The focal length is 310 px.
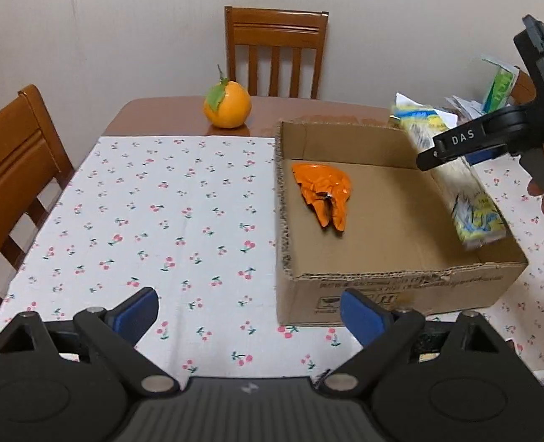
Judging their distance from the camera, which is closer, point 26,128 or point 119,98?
point 26,128

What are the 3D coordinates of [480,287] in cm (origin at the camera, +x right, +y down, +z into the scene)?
(20.1, 6.3, 24.6)

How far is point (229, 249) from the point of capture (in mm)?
327

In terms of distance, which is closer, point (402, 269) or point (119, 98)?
point (402, 269)

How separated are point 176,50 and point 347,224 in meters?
1.121

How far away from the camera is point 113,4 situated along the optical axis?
0.909 metres

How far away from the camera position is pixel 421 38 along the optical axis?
1064 mm

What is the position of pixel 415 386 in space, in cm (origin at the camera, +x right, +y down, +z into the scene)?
(3.2, 3.6, 5.7)

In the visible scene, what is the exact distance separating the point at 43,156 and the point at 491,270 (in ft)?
1.976

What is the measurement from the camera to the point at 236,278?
0.301 m

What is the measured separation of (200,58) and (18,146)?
96.2 centimetres

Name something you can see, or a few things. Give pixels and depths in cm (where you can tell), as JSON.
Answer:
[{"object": "leaf", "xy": [216, 95], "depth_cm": 46.7}, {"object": "crumpled orange snack packet", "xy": [324, 192], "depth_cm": 33.7}, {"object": "cherry-print tablecloth", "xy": [168, 209], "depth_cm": 36.2}, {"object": "shallow cardboard box", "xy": [399, 276], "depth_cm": 21.7}, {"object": "long clear fish snack packet", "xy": [467, 196]}]

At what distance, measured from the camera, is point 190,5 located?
963mm

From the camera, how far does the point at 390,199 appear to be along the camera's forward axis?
0.389 m

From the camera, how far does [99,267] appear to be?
0.291 metres

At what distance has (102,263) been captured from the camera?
11.62 inches

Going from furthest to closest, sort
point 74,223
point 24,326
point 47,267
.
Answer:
point 74,223, point 47,267, point 24,326

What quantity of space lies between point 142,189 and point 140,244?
0.097 m
